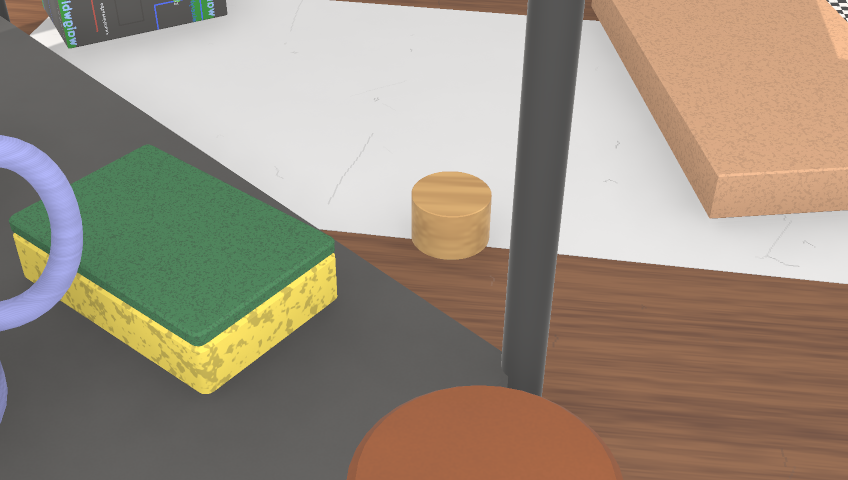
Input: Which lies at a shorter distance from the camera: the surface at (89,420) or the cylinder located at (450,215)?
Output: the surface at (89,420)
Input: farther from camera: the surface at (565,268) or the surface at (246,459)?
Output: the surface at (565,268)
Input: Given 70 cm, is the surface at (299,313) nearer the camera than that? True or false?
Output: true
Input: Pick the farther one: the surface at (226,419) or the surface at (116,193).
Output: the surface at (116,193)
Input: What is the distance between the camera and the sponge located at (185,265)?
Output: 36.5 cm
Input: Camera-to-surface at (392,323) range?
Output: 38.5 cm
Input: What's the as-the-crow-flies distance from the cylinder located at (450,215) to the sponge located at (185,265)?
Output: 11.5 cm
